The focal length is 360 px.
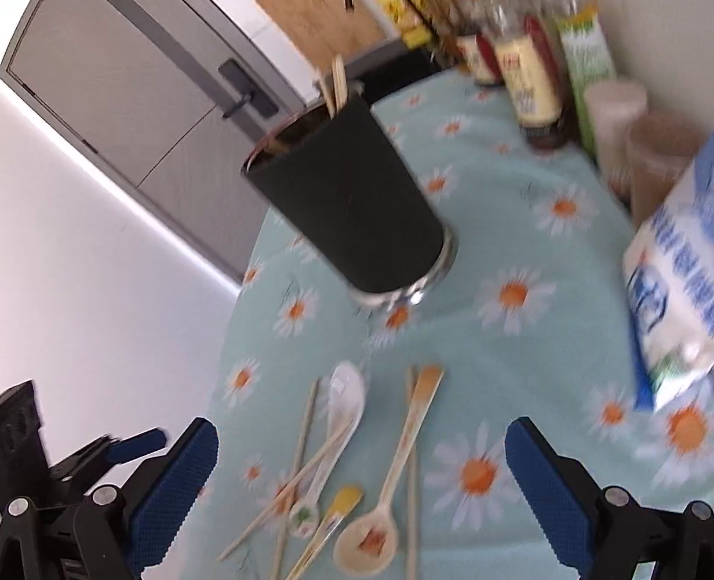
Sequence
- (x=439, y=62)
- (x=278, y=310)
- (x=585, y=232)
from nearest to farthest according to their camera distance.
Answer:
(x=585, y=232), (x=278, y=310), (x=439, y=62)

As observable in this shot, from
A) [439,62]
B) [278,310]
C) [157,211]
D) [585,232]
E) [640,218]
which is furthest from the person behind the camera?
[157,211]

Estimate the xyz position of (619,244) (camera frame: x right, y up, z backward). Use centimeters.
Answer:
(19.9, 4.0, -21.6)

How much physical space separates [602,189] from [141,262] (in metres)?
1.71

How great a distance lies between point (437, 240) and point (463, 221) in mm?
47

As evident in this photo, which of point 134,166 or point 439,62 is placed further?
point 134,166

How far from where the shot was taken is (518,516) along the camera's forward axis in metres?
0.16

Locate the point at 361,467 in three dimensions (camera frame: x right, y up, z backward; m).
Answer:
(0.003, -0.127, -0.234)

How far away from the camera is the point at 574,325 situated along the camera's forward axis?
0.21 metres

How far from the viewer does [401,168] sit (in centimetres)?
26.1

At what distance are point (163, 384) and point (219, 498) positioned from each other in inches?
51.88

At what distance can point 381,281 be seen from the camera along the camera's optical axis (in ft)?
0.99

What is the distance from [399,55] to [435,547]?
3.788ft

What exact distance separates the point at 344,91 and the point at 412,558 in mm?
323

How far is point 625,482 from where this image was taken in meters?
0.13

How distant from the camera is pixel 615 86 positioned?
18.2cm

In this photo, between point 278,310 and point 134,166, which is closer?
point 278,310

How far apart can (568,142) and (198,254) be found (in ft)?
5.71

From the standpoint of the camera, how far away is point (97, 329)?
1.17m

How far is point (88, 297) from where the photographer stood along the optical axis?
1171 mm

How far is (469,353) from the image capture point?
0.799 ft

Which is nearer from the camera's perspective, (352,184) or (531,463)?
(531,463)

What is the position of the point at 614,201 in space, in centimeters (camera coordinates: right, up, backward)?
(21.6, 8.1, -23.6)
